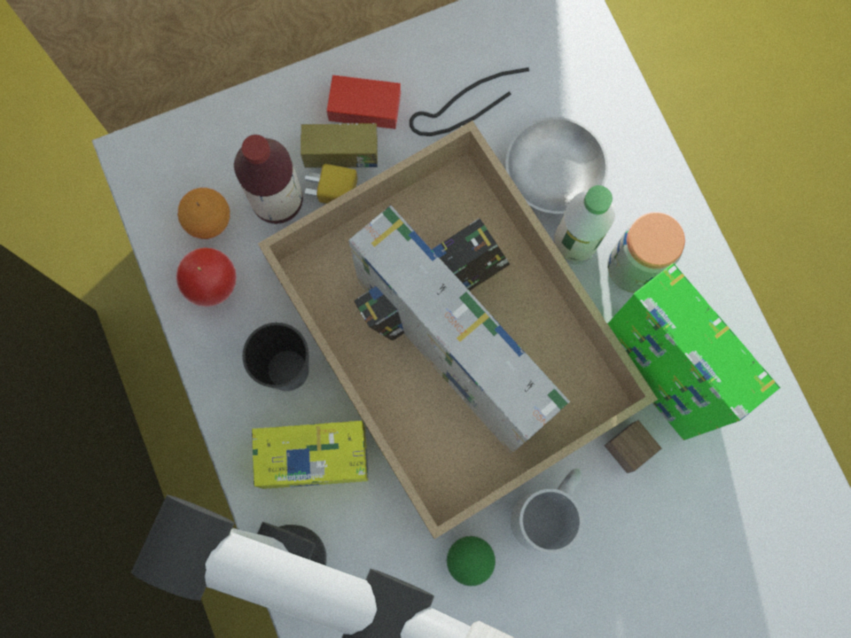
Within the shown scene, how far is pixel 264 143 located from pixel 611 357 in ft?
1.552

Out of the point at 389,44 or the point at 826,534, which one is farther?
the point at 389,44

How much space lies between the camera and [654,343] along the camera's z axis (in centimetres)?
106.1

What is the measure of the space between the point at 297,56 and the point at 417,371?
0.605 meters

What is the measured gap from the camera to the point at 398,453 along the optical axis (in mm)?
1194

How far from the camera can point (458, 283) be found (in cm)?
105.0

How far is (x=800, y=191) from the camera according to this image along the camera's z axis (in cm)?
198.4

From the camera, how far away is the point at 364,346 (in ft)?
4.007

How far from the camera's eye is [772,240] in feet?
6.438

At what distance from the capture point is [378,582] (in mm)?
845

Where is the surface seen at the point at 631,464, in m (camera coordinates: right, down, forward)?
(0.240, 0.170, 1.154)

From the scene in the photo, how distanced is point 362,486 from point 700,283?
491mm

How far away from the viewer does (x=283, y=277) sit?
116.5 centimetres

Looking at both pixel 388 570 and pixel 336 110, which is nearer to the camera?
pixel 388 570

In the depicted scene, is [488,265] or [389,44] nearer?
[488,265]

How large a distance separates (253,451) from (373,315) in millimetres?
205

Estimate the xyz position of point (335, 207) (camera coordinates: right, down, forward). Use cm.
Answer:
(-10.7, -13.3, 118.3)
